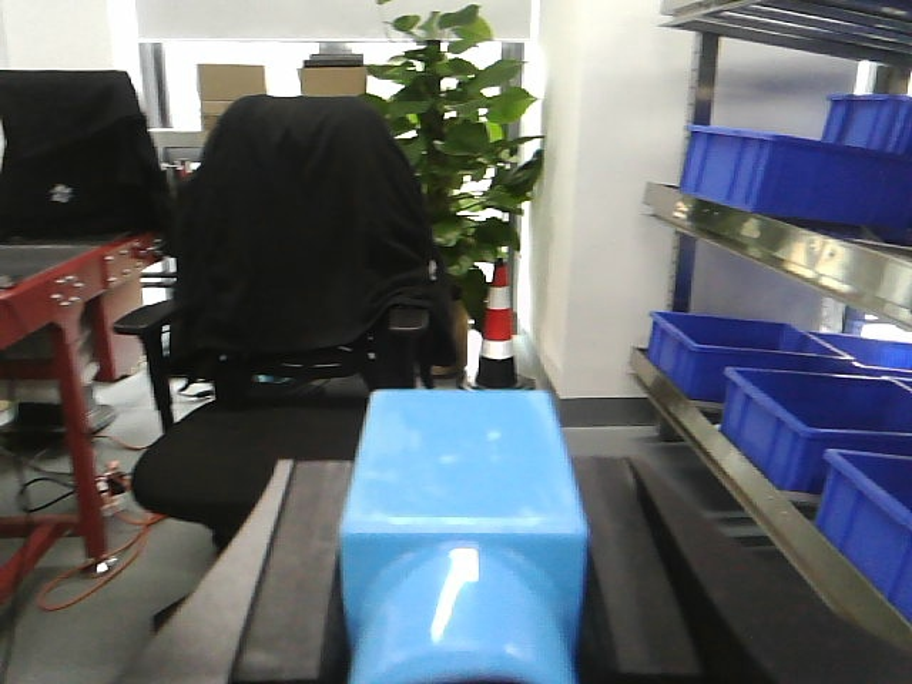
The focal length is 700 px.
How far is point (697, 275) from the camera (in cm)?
230.0
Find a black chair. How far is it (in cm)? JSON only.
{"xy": [301, 242], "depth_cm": 163.3}
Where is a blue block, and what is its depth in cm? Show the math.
Location: (463, 529)
Edge pixels: (339, 537), (587, 537)
Size in the image = 587 - 339 = 248 px
True size ~ 2.8 cm
Depth = focal length * true size / size in the image = 700 * 2.8 / 248 = 7.9 cm
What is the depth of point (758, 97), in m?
2.141
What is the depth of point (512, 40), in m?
2.907
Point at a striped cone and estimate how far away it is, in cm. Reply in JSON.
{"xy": [499, 321], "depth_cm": 268.4}
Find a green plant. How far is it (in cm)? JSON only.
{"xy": [456, 128], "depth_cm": 241.4}
